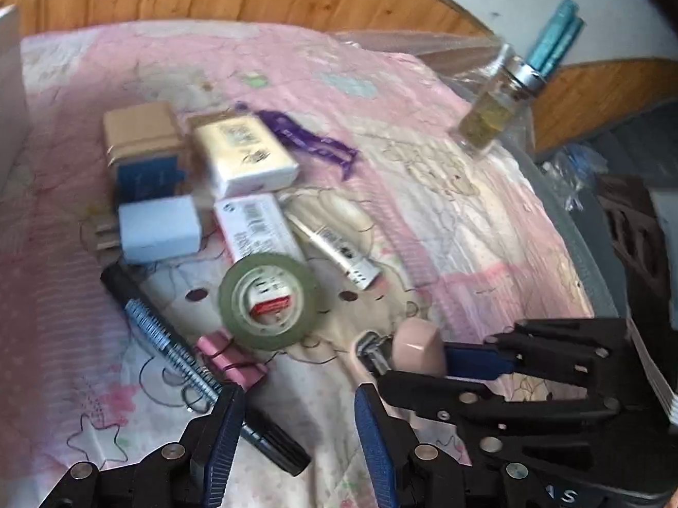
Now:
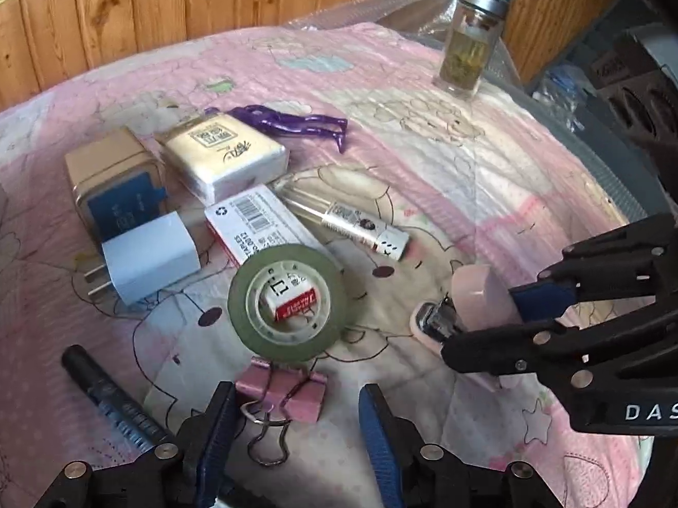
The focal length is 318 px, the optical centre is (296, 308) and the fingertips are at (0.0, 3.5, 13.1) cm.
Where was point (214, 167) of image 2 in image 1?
[232, 166]
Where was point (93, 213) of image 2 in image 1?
[119, 177]
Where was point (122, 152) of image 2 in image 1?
[159, 130]
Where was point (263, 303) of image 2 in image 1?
[246, 297]
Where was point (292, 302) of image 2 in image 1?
[269, 302]
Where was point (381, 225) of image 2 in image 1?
[358, 256]
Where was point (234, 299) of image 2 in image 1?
[225, 287]
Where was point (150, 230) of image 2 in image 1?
[165, 206]
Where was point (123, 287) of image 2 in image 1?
[129, 251]
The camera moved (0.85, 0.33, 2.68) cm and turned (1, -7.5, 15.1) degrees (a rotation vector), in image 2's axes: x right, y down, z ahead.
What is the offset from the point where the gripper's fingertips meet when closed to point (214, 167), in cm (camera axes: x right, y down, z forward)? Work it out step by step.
Match in image 1: (232, 166)
Lens distortion: large, but it has little effect on this depth
Without the rotation = (232, 166) rotated by (-1, 7.5, -15.1) degrees = (242, 191)
Disparity in x = 242 − 214 = 28 px
Pixels from centre = 242 − 296 = -54 px
Depth = (focal length × move right − pixels from centre × move ahead) ÷ disparity = (318 × 0.85 − (-54) × 2.68) ÷ 28 = (270.3 − (-144.72)) ÷ 28 = 415.02 ÷ 28 = 14.8 cm
Right of the camera ≈ -4.2 cm
Down from the camera ≈ -7.3 cm
From the fingertips = (right, down, depth) − fingertips = (-4.2, -7.3, 14.8) − (0.0, 3.5, 13.1) = (-4.2, -10.8, 1.7) cm
Between the fingers? no
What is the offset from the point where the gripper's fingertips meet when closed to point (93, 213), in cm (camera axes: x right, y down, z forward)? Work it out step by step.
Match in image 1: (119, 177)
Lens distortion: large, but it has little effect on this depth
Without the rotation = (119, 177) rotated by (-1, 7.5, -15.1) degrees = (146, 233)
Disparity in x = 146 − 93 = 53 px
Pixels from centre = 146 − 296 = -150 px
Depth = (focal length × move right − pixels from centre × move ahead) ÷ disparity = (318 × 0.85 − (-150) × 2.68) ÷ 53 = (270.3 − (-402)) ÷ 53 = 672.3 ÷ 53 = 12.7 cm
Right of the camera ≈ -9.9 cm
Down from the camera ≈ -4.6 cm
From the fingertips = (right, down, depth) − fingertips = (-9.9, -4.6, 12.7) − (0.0, 3.5, 13.1) = (-9.9, -8.1, -0.4) cm
Between the fingers? no
